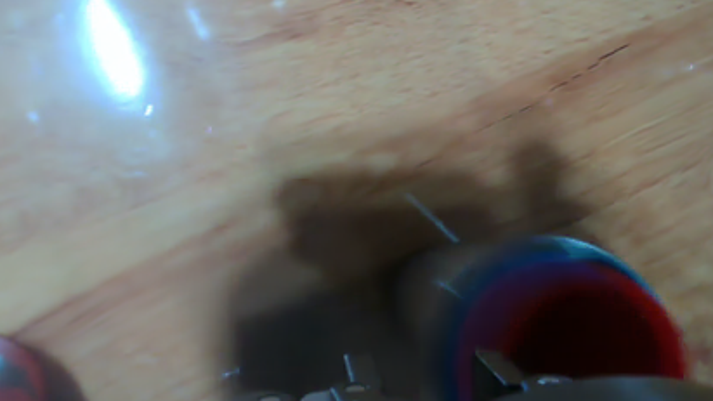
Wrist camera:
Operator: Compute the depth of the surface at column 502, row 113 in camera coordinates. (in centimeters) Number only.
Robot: 41.4
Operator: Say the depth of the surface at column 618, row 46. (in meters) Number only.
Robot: 0.422
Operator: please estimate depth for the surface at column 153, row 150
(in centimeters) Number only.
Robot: 37.8
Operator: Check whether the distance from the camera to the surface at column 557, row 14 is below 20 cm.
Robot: no
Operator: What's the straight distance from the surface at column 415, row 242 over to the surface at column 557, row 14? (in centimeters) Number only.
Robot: 13.8
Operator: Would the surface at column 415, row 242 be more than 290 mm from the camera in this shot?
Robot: yes
